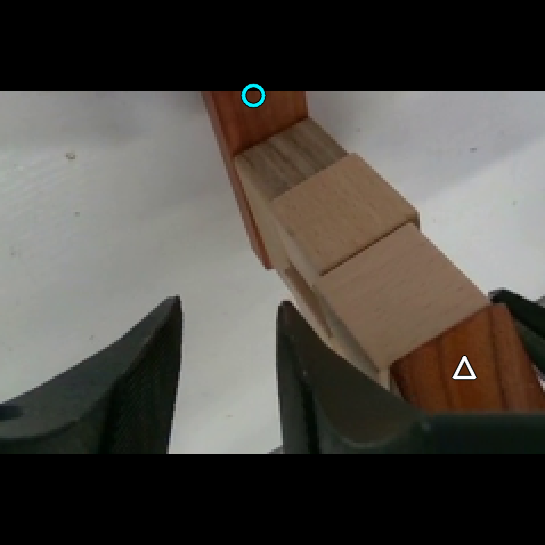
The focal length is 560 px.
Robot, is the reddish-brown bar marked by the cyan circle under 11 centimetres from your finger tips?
Yes.
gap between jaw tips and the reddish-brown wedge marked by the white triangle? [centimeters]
6.1 centimetres.
